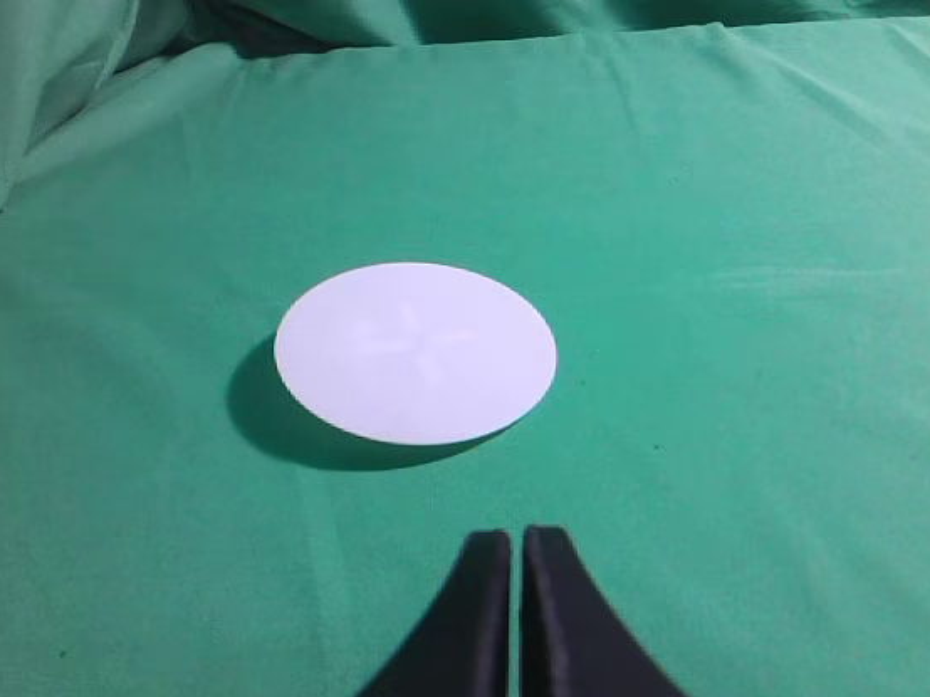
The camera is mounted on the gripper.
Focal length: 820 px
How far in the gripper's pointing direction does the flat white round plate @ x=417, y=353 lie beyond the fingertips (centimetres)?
22.1

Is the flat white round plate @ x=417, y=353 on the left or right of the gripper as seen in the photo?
left

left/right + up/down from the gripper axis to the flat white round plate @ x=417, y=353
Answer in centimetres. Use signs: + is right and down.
-4.0, 4.1

